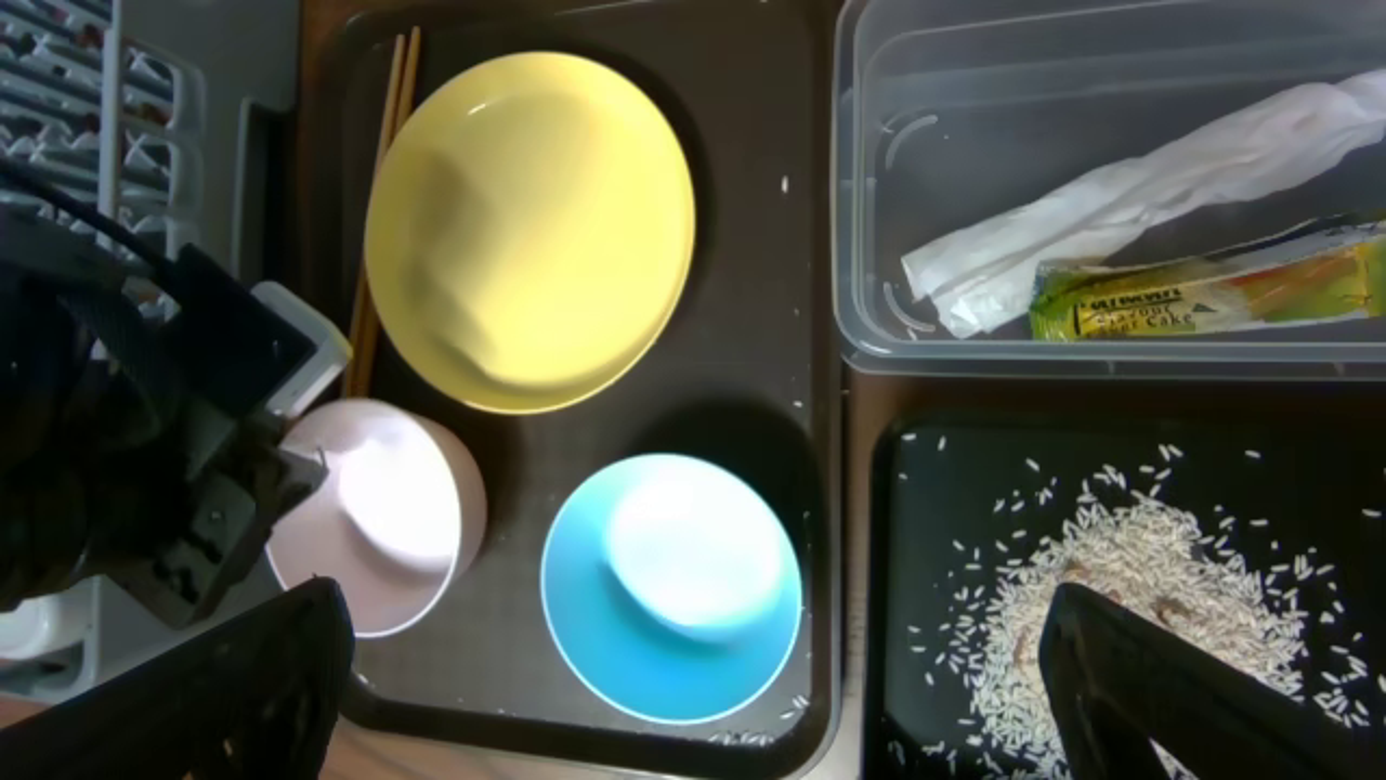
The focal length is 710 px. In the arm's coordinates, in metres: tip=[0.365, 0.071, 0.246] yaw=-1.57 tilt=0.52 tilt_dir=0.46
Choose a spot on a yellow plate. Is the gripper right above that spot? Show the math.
Yellow plate: at (531, 193)
Where the gripper would land: (819, 479)
Gap right in the image: about -0.152 m
Gap up in the image: about 0.148 m
Image right, in the arm's axes = (cos(yaw), sin(yaw)) = (cos(-1.57), sin(-1.57)) = (0.001, -1.000)
Image up, in the arm's axes = (-sin(yaw), cos(yaw)) = (1.000, 0.001)
Move = gap right * image right + gap up * image up = -0.152 * (0.001, -1.000) + 0.148 * (1.000, 0.001) = (0.148, 0.152) m
Target = tip + move = (0.365, 0.071) + (0.148, 0.152) = (0.513, 0.223) m
Distance to move = sqrt(0.148^2 + 0.152^2) = 0.212 m
Lined up (within 0.02 m)? 0.212 >= 0.02, so no
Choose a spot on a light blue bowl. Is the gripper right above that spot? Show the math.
Light blue bowl: at (681, 681)
Where the gripper would land: (819, 479)
Gap right in the image: about -0.063 m
Gap up in the image: about -0.096 m
Image right, in the arm's axes = (cos(yaw), sin(yaw)) = (cos(-1.57), sin(-1.57)) = (0.001, -1.000)
Image up, in the arm's axes = (-sin(yaw), cos(yaw)) = (1.000, 0.001)
Move = gap right * image right + gap up * image up = -0.063 * (0.001, -1.000) + (-0.096) * (1.000, 0.001) = (-0.096, 0.063) m
Target = tip + move = (0.365, 0.071) + (-0.096, 0.063) = (0.269, 0.134) m
Distance to move = sqrt((-0.096)^2 + 0.063^2) = 0.115 m
Lined up (within 0.02 m)? 0.115 >= 0.02, so no
